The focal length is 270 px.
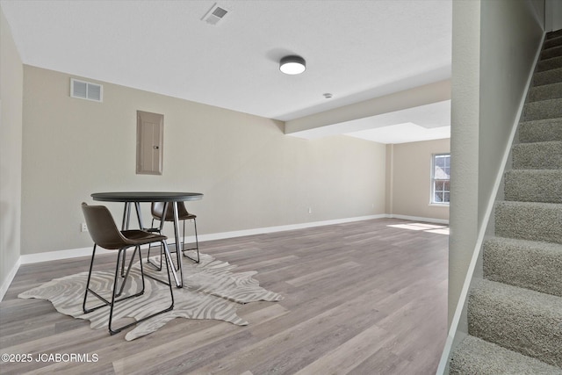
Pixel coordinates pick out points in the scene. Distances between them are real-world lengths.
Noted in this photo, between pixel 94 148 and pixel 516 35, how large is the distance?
15.4 feet

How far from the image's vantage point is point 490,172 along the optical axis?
4.39 ft

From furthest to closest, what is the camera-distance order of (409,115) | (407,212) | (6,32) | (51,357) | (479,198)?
(407,212)
(409,115)
(6,32)
(51,357)
(479,198)

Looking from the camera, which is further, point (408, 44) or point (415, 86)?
point (415, 86)

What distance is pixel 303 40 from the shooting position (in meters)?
2.68

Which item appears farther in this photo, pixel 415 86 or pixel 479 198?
pixel 415 86

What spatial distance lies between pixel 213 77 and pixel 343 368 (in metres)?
3.51

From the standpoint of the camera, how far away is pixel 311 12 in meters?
2.25

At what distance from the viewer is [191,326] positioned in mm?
1912

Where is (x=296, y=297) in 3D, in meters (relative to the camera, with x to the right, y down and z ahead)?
(0.14, 1.00, 2.43)

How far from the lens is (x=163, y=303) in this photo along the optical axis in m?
2.23

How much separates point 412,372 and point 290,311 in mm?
953

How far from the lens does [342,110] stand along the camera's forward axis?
4770 millimetres

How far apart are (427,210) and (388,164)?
6.30ft

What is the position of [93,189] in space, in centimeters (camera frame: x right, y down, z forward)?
(-266, 2, 377)

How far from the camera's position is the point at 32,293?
2387mm

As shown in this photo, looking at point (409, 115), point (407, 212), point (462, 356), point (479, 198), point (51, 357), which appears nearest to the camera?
point (462, 356)

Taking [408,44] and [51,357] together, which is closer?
[51,357]

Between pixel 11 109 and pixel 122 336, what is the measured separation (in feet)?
8.48

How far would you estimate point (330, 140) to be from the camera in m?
7.03

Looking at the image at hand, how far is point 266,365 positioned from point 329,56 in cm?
296

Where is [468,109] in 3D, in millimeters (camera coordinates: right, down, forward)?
(818, -341, 1159)

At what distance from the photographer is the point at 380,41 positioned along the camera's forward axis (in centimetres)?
266
